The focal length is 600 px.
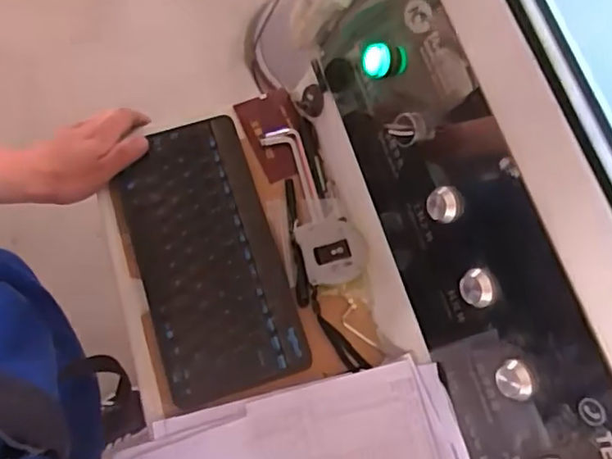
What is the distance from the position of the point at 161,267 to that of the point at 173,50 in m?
1.38

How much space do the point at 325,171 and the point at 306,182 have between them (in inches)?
0.95

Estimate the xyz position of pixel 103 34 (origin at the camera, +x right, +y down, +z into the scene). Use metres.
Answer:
(-0.641, -0.619, 1.858)

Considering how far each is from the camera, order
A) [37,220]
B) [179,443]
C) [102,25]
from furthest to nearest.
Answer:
[102,25], [37,220], [179,443]

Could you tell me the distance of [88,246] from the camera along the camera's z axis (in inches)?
56.13

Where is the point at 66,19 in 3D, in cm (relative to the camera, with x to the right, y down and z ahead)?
(-78.4, -68.9, 191.6)

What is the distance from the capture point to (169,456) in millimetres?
543

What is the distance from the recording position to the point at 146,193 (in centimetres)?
61.5

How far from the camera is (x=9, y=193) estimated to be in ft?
1.85

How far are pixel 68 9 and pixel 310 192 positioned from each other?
1668mm

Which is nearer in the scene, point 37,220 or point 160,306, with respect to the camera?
point 160,306

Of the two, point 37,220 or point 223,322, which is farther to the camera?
point 37,220

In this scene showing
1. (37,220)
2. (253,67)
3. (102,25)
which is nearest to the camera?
(37,220)

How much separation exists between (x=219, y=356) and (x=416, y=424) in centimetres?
19.2

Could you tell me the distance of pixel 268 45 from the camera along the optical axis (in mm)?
1641

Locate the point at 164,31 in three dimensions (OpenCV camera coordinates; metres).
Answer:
(-0.436, -0.608, 1.814)

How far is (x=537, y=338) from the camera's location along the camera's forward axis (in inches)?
17.58

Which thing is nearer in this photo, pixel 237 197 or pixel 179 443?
pixel 179 443

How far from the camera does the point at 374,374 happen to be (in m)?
0.57

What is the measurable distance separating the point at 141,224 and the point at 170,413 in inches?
7.48

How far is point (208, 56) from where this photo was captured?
1.78m

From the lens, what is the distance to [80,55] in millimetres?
1852

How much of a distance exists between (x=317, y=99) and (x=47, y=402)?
40.7cm
